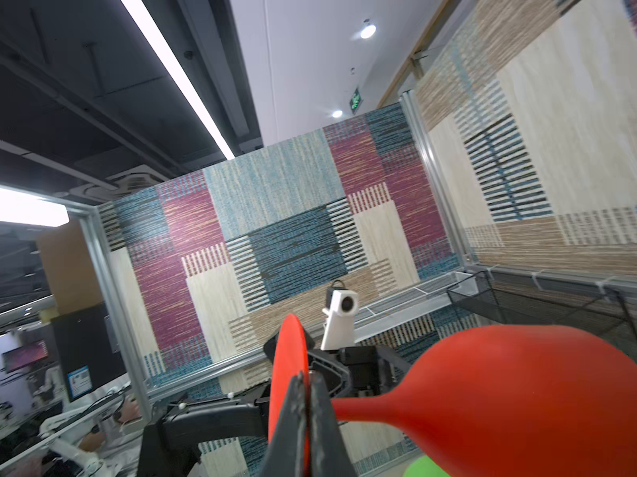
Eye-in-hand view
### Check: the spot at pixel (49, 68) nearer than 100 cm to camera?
no

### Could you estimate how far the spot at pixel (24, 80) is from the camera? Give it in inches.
78.4

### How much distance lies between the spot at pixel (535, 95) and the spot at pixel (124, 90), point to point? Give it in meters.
3.460

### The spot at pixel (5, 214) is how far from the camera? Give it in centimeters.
48.2

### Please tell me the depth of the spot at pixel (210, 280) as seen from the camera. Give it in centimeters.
78.3

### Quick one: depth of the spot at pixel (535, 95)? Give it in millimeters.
517

